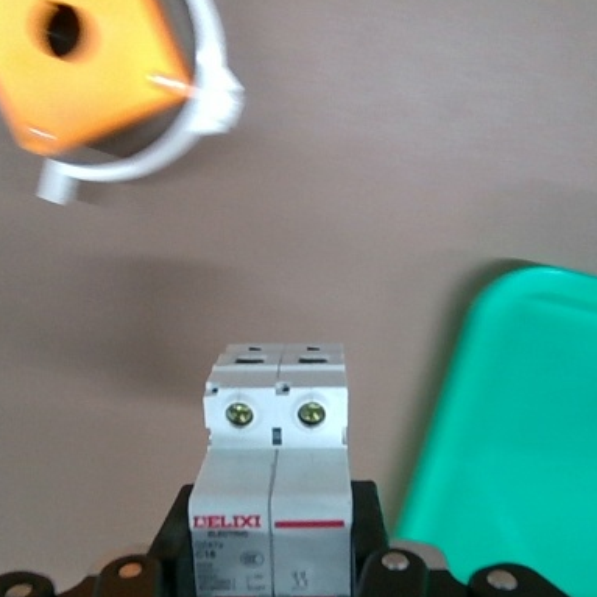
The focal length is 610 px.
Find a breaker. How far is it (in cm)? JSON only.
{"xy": [270, 505], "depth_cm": 13.2}
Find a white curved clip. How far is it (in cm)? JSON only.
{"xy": [214, 105], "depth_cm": 29.5}
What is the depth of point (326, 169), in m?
0.321
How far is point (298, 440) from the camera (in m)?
0.150
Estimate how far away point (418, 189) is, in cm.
32.6
